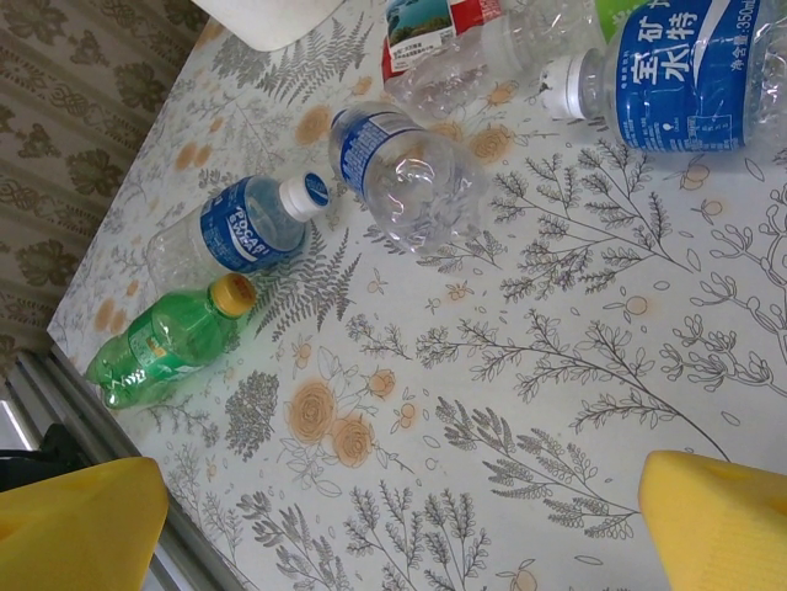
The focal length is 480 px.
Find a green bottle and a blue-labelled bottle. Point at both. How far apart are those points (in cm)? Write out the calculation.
Green bottle: pixel (185, 331), depth ≈ 34.9 cm
Blue-labelled bottle: pixel (250, 227), depth ≈ 33.0 cm
Difference in the image plane ≈ 9.1 cm
Depth difference = 34.9 − 33.0 = 1.9 cm
Distance = √(difference in the image plane² + depth difference²) = √(9.1² + 1.9²) = 9.3 cm
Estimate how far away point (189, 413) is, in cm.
38.7
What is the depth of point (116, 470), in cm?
8.2
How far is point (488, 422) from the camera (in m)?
0.242
